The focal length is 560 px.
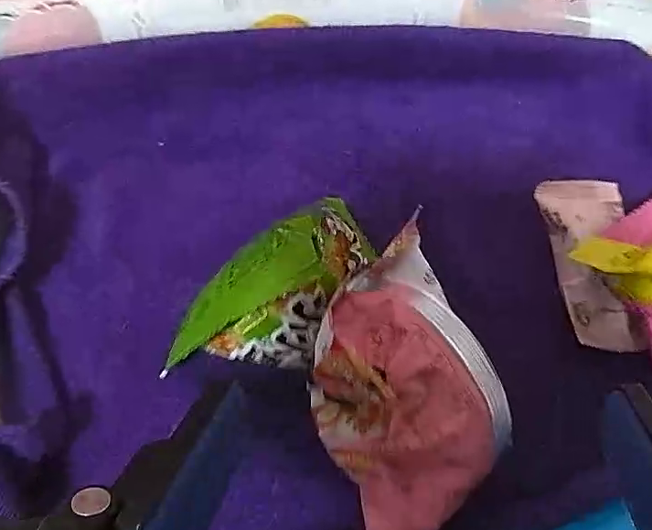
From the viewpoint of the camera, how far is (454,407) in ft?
0.435

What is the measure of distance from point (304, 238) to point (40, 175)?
0.124 m

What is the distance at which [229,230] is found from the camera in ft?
0.697

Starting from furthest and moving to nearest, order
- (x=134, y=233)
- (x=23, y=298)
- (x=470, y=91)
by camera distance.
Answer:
(x=470, y=91) → (x=134, y=233) → (x=23, y=298)

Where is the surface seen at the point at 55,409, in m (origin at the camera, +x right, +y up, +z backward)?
(-0.090, -0.047, -0.166)

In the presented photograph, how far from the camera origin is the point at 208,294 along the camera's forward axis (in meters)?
0.172

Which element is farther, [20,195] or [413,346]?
[20,195]

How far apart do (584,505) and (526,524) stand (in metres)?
0.019

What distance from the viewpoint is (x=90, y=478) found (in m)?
0.165

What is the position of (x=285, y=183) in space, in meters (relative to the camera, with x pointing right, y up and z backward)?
(-0.017, 0.032, -0.226)

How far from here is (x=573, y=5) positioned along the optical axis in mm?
259

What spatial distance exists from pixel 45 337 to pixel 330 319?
0.360 ft

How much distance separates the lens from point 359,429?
141 mm

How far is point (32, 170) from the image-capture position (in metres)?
0.200

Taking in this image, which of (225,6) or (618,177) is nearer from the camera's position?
(225,6)

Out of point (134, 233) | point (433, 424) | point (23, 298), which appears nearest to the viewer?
point (433, 424)

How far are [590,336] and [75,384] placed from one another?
0.640 ft

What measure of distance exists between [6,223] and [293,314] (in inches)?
4.35

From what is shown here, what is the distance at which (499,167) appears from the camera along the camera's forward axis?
24.6 centimetres

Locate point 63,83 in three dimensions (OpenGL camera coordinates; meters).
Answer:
(-0.109, 0.071, -0.203)

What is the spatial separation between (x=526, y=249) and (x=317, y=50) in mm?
124

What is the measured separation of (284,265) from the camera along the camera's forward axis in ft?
0.487

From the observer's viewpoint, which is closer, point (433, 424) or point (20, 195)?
point (433, 424)
